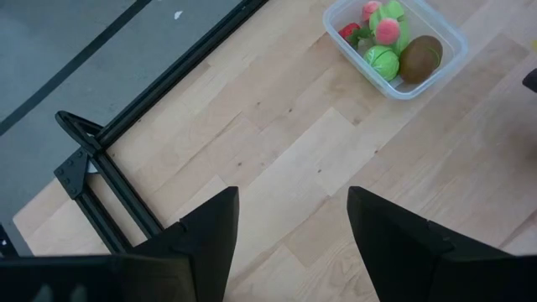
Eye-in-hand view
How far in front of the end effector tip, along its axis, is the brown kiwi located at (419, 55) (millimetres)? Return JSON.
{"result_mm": 279}
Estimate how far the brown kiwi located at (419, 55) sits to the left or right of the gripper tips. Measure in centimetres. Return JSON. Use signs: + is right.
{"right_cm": 18.4}
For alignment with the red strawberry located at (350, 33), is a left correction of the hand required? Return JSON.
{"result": false}
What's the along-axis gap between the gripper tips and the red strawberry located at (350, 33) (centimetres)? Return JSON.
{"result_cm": 33.6}
